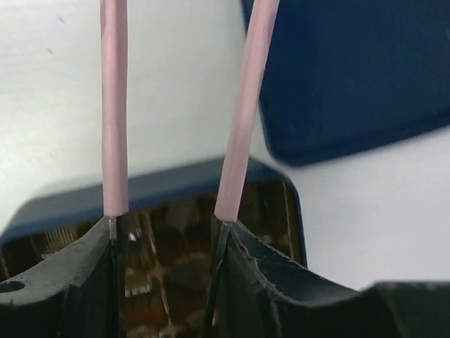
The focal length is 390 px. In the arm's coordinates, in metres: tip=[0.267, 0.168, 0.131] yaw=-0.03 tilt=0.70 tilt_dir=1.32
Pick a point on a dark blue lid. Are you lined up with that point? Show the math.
Dark blue lid: at (384, 63)
Where the gripper would land if lowered straight down: (139, 157)
Error right in the picture ≈ 0.178 m
Error up in the picture ≈ 0.065 m
Picture right, in the arm's axes = (cos(yaw), sin(yaw)) = (cos(-0.03), sin(-0.03)) = (1.000, -0.030)
Picture up, in the arm's axes = (-sin(yaw), cos(yaw)) = (0.030, 1.000)
Move = error right × picture right + error up × picture up = 0.178 × (1.000, -0.030) + 0.065 × (0.030, 1.000) = (0.180, 0.060) m
Goal = tip + move = (0.267, 0.168) + (0.180, 0.060) = (0.447, 0.228) m
Distance to move = √(0.180² + 0.060²) = 0.190 m
Lined up (within 0.02 m)? 0.190 ≥ 0.02, so no
